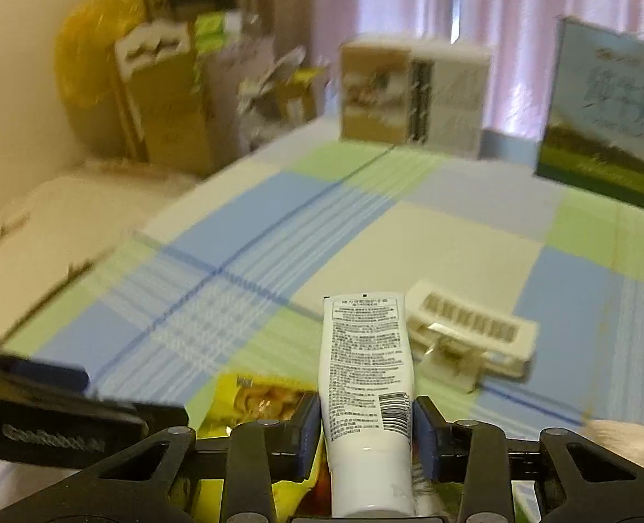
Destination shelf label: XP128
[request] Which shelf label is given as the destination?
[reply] XP128
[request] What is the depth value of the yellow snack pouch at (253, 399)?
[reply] Somewhere near 20.1 centimetres.
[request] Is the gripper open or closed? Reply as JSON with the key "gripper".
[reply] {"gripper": "closed"}
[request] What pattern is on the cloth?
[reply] The cloth has a check pattern in blue, green and cream.
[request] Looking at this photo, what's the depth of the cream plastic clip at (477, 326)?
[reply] 21.7 centimetres from the camera.
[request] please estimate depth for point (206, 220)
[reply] About 37.8 centimetres from the camera.
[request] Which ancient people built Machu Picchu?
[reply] The Inca
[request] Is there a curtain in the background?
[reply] Yes, there is a pinkish-purple curtain in the background.
